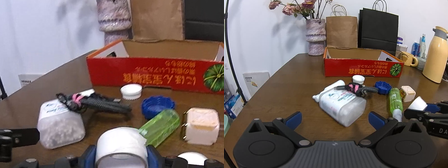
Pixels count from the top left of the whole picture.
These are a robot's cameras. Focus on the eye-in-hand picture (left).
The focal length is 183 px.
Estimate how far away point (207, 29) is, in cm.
51.1
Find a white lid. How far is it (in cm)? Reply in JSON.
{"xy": [192, 158], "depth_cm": 18.2}
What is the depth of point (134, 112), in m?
0.307
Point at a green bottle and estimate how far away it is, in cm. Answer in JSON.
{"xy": [160, 127], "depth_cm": 21.8}
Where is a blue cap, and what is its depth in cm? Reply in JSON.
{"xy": [157, 105], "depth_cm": 28.5}
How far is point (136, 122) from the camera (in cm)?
28.3
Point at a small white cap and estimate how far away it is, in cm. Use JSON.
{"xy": [131, 91], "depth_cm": 34.5}
